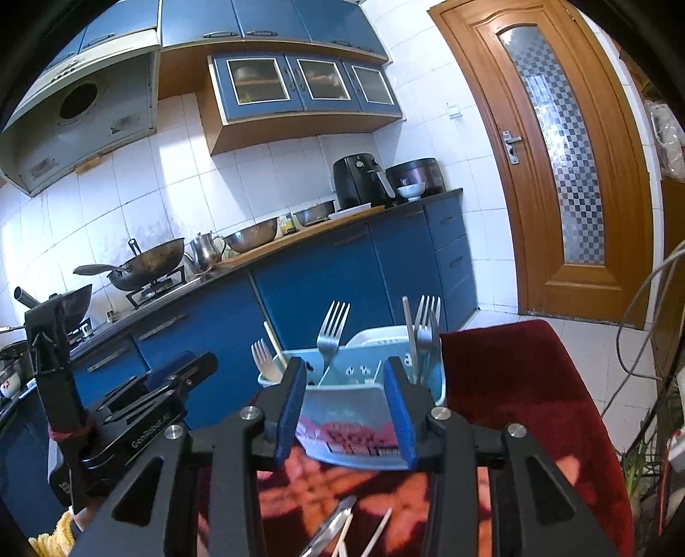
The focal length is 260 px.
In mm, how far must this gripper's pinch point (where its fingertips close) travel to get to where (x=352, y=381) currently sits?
179

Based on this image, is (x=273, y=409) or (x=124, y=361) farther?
(x=124, y=361)

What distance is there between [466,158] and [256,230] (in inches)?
47.16

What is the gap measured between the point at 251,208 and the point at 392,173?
0.79m

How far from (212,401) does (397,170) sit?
1.39 metres

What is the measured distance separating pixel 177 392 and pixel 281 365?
0.17 meters

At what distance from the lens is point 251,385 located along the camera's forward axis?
729mm

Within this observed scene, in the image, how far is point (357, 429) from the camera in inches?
9.43

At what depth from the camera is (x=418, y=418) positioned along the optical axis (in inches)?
3.07

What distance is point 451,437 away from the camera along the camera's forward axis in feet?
0.21

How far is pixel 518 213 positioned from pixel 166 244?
1580 millimetres

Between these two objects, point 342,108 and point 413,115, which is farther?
point 413,115

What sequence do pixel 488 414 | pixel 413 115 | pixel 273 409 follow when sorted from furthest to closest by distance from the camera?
pixel 413 115
pixel 488 414
pixel 273 409

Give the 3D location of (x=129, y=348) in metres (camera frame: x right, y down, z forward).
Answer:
(-0.558, 0.132, 0.508)

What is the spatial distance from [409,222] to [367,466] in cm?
102.2

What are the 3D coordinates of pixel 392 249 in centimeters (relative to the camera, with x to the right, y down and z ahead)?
(19.8, -19.6, 103.9)

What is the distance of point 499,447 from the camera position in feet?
0.21

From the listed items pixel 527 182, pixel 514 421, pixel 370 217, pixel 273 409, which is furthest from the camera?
pixel 527 182

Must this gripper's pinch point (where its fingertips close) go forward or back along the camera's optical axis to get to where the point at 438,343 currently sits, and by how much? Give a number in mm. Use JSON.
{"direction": "forward", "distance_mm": 107}

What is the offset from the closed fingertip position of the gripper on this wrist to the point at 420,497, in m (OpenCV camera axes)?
(0.078, 0.167, 0.074)

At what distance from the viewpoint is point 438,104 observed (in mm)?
1142

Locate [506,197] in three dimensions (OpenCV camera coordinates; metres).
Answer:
(0.876, -0.538, 1.139)

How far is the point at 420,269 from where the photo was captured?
3.810 feet

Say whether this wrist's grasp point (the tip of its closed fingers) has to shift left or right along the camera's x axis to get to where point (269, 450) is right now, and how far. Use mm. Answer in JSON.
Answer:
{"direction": "left", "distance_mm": 23}

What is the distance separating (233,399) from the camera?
694mm

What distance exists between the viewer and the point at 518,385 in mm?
296

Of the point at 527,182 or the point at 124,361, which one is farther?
the point at 527,182
